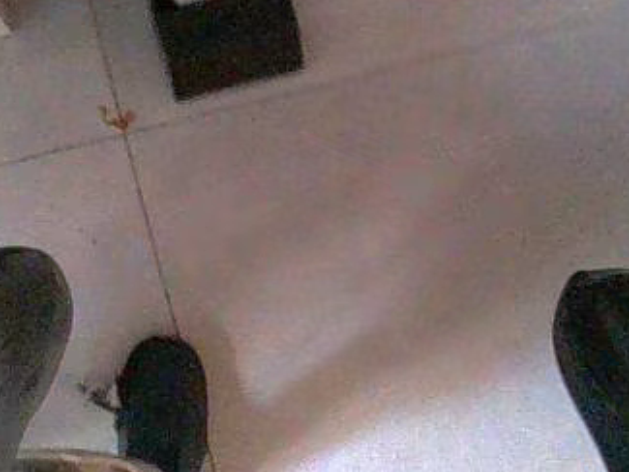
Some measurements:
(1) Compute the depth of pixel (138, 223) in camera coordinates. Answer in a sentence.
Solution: I'd say 63.3 cm.
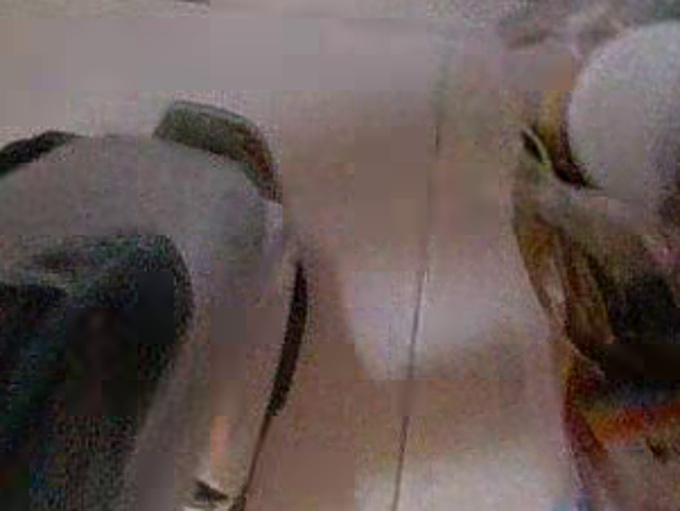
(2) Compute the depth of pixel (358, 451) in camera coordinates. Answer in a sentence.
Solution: I'd say 60.5 cm.
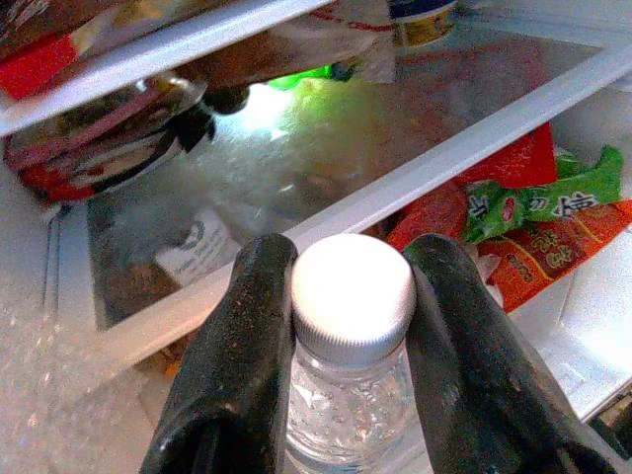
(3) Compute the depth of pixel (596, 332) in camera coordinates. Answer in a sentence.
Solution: I'd say 63.3 cm.
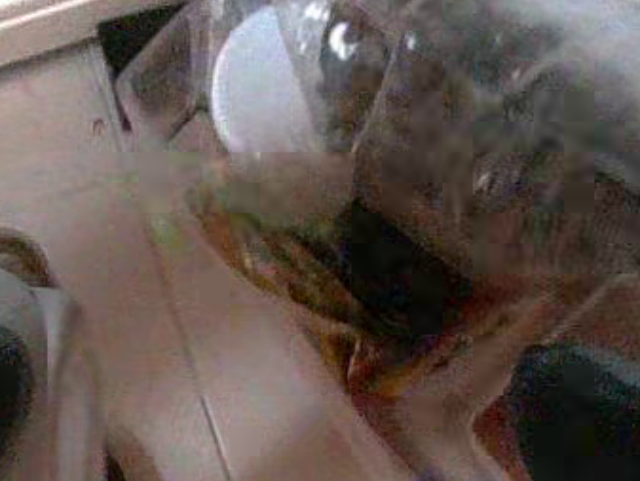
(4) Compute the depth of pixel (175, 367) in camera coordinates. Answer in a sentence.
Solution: I'd say 50.9 cm.
